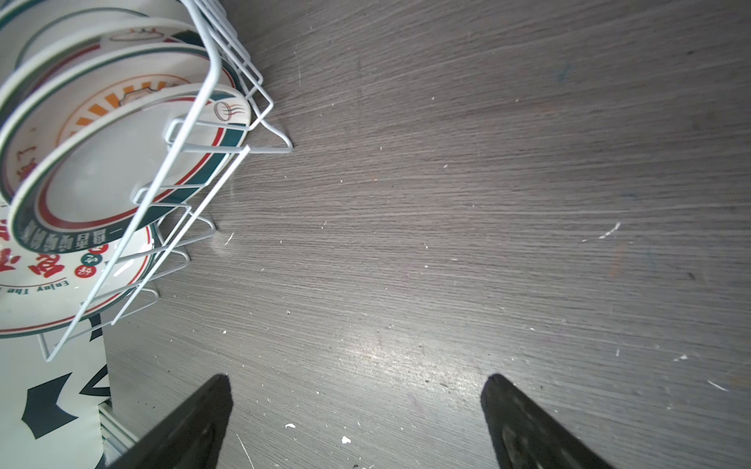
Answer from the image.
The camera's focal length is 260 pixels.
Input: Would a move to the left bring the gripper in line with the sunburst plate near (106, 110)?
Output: Yes.
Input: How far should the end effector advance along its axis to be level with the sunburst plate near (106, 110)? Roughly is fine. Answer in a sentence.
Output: Ignoring sideways offset, the sunburst plate near (106, 110) is ahead of the fingertips along the gripper's axis by 4 inches.
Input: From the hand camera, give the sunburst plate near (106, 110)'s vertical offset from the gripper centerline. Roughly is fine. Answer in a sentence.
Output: On the wrist cam picture, the sunburst plate near (106, 110) is away from where the fingers aim, vertically, by 3 inches up.
